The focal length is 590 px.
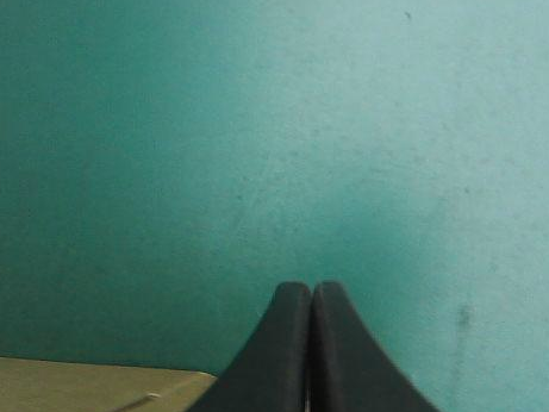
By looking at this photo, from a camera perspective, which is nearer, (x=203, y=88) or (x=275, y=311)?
(x=275, y=311)

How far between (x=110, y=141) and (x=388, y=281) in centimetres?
15.7

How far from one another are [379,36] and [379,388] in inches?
9.15

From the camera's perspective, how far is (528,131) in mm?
272

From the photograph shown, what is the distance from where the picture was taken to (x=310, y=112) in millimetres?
289

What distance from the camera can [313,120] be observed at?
0.288 m

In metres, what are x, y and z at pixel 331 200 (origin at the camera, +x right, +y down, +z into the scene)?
(0.028, -0.003, 0.286)

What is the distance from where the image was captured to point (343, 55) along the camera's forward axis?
0.286 m

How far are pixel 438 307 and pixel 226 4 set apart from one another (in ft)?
0.600

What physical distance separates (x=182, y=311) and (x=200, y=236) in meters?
0.038

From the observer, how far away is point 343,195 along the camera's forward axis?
28.5cm

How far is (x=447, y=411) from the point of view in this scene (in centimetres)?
27.5

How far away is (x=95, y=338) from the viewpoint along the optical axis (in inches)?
11.98

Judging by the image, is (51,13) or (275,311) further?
(51,13)

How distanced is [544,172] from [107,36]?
0.228 meters

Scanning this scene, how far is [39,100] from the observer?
0.311 m

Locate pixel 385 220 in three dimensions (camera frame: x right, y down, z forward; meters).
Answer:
(0.053, 0.007, 0.281)

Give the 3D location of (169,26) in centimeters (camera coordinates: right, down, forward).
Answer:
(-5.4, -9.2, 30.1)

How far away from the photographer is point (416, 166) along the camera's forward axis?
0.279 metres

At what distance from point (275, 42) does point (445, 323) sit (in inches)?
6.28
